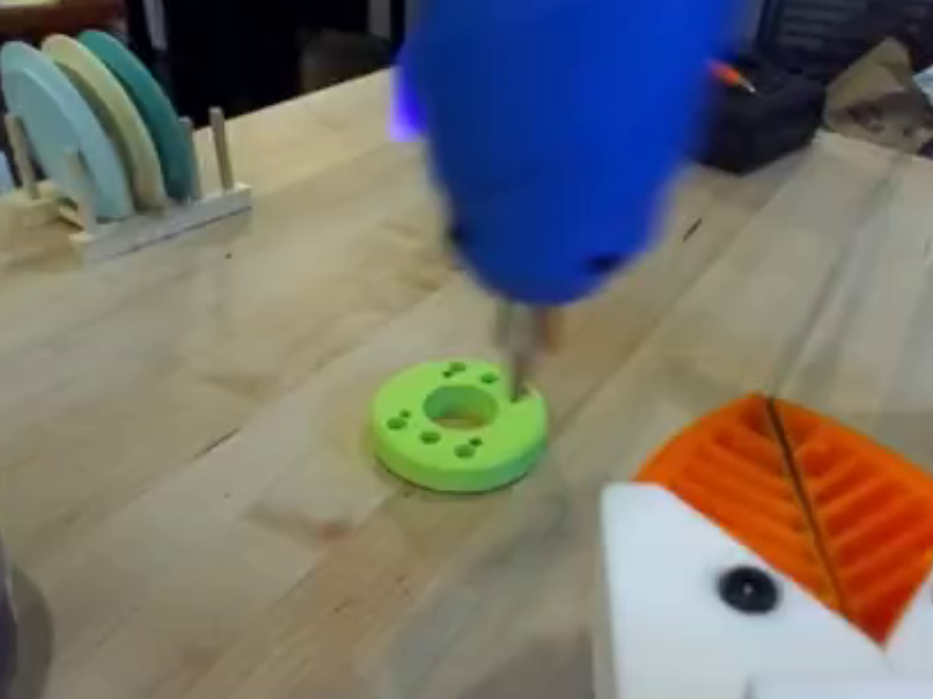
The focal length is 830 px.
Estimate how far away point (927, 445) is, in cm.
47.7
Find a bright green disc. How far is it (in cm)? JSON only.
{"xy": [459, 438], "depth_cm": 40.3}
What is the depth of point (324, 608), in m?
0.339
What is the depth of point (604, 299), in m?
0.568
